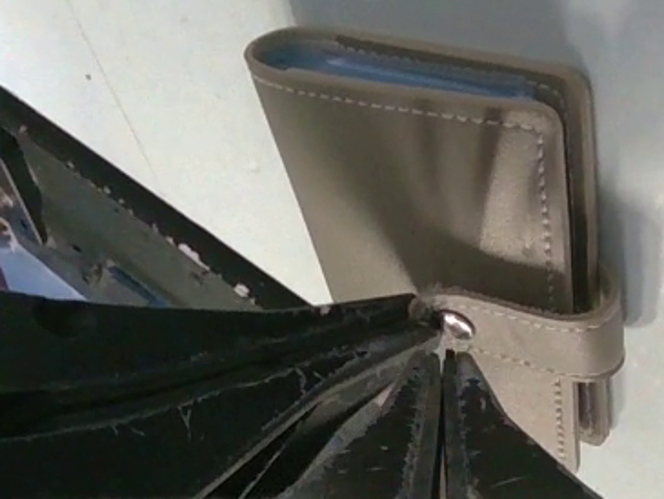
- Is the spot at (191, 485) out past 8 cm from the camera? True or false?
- true
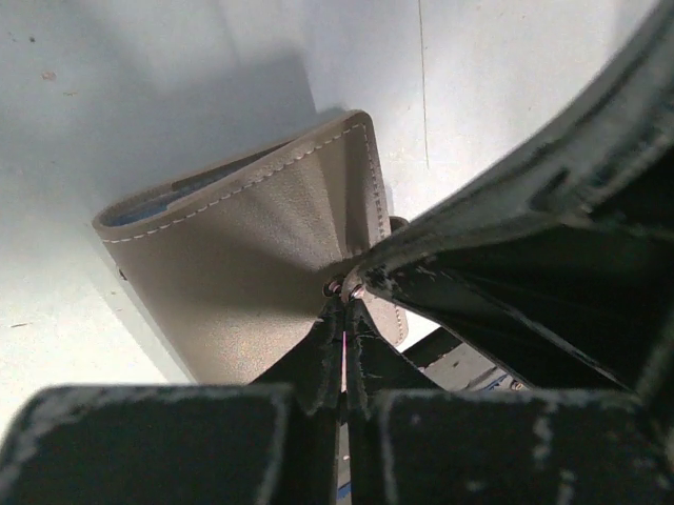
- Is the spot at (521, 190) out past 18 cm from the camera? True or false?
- false
